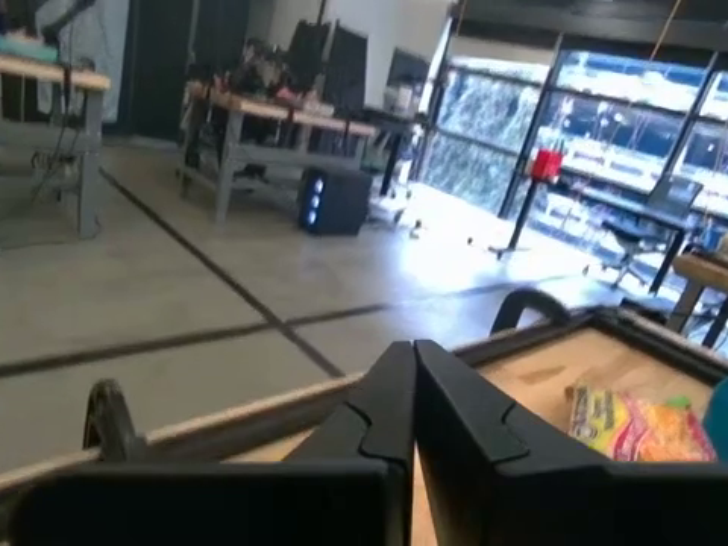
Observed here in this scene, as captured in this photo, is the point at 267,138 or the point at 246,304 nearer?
the point at 246,304

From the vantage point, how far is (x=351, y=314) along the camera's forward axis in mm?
2710

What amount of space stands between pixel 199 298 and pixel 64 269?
0.661m

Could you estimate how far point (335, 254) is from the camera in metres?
3.588

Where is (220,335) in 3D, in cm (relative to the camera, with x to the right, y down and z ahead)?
(-63.4, 28.0, 218.7)

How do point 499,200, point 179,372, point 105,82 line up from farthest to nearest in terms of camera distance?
point 499,200, point 105,82, point 179,372

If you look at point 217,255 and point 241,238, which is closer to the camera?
point 217,255

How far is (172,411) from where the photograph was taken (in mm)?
1659

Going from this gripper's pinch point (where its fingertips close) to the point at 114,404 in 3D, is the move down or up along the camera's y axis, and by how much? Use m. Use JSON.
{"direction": "down", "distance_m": 0.063}

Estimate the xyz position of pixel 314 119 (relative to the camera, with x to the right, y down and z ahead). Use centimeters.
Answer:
(-33.9, -106.3, 341.5)

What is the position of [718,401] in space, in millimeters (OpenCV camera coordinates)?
(356, 129, 480)

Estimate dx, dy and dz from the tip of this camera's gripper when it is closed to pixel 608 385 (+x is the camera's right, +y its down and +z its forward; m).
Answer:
(0.285, 0.117, 0.478)

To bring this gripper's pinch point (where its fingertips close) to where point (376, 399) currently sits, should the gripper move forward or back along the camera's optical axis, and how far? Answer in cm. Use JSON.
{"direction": "back", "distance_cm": 3.4}

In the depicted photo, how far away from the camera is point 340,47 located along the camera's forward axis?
11.464 feet

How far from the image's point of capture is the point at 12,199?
3.072 meters

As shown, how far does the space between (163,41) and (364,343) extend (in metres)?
3.964

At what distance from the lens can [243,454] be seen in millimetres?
338

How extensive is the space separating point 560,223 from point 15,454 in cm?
429.7

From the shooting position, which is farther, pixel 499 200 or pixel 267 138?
pixel 499 200

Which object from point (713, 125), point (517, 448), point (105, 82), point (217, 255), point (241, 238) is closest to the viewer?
point (517, 448)

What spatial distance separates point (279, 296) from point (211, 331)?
556 millimetres

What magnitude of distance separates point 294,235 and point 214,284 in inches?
47.66

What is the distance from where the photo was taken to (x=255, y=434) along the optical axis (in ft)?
1.134

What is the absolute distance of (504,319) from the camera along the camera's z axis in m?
0.754

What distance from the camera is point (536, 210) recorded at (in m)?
4.618

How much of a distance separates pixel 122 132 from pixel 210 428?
528.0 centimetres

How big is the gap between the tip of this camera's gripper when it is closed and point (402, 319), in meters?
2.740
